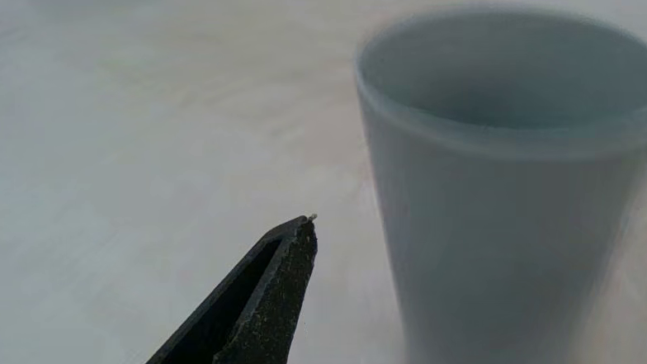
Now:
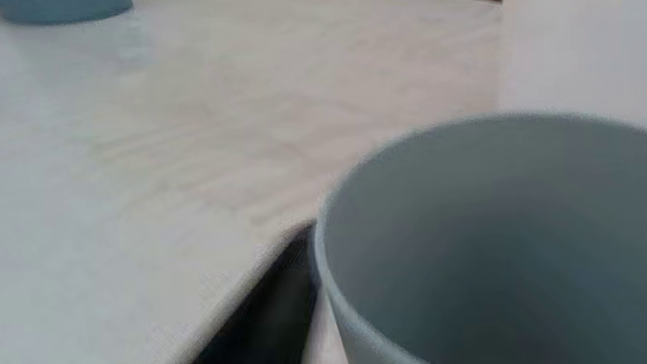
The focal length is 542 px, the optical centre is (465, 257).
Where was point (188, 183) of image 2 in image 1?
[204, 101]
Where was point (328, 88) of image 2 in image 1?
[327, 21]
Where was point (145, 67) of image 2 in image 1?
out of view
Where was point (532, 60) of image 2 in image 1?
out of view
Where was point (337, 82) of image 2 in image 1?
[334, 15]
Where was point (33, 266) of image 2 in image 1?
[76, 166]
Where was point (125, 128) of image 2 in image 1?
[139, 54]
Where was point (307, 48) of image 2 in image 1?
out of view
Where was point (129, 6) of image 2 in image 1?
out of view
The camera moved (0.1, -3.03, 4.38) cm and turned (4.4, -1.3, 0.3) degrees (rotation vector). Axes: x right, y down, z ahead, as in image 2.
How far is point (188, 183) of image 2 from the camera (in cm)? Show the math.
Same point in image 1: (204, 101)
Lens distortion: small
With the camera's turn undone = (204, 101) rotated by (-4.4, 1.3, -0.3) degrees = (223, 148)
Shift in x = 223 - 188 = 35 px
Pixels from centre = 223 - 465 = -242 px
Depth = (focal length · move right - pixels from centre · move ahead) / shift = (542 · 0.1 - (-242) · 4.38) / 35 = (54.2 - (-1059.96)) / 35 = 1114.16 / 35 = 31.8 cm
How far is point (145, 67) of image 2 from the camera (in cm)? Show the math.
Same point in image 1: out of view, so can't triangulate
Depth ≈ 47.6 cm
